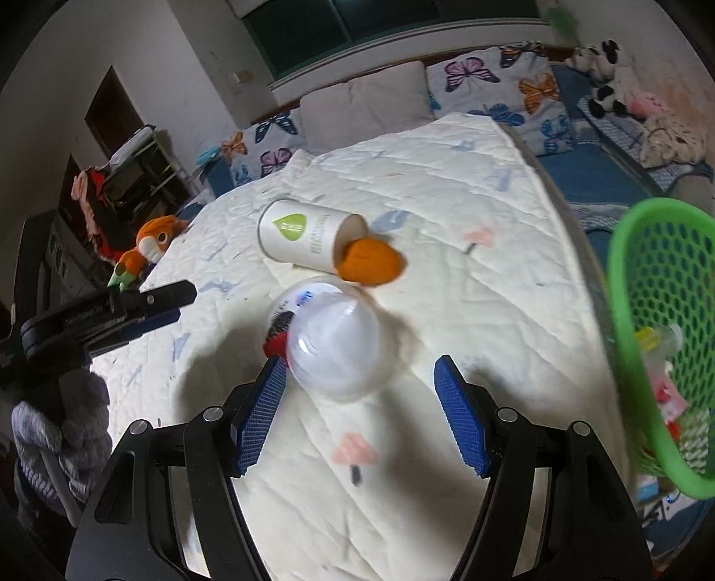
The paper cup measures fifty-four millimetres across.
The range from the camera to the paper cup is two hundred seventeen millimetres.
